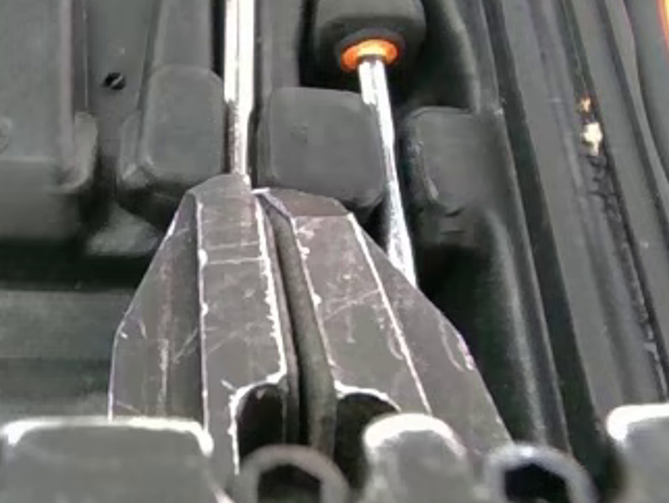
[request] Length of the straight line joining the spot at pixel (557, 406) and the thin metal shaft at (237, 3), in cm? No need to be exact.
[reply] 8 cm
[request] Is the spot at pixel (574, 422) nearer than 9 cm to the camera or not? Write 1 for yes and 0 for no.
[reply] 0
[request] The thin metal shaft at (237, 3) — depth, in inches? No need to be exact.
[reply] 5 in
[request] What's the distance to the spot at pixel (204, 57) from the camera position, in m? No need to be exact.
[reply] 0.13 m
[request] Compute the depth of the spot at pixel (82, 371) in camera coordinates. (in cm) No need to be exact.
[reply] 11 cm
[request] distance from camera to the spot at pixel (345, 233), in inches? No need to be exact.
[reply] 3 in
